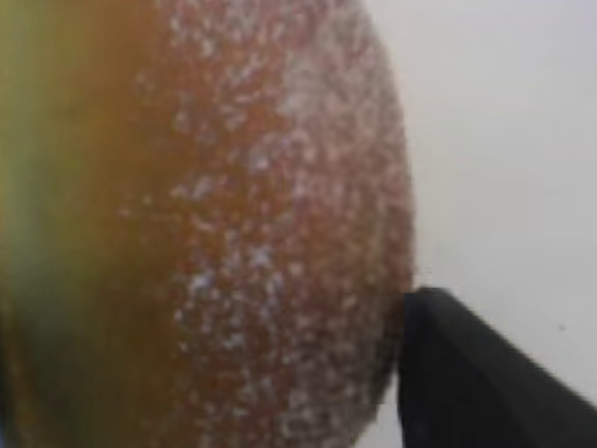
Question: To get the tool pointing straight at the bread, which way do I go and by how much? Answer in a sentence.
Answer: Move the gripper 0.002 m left and 0.039 m up.

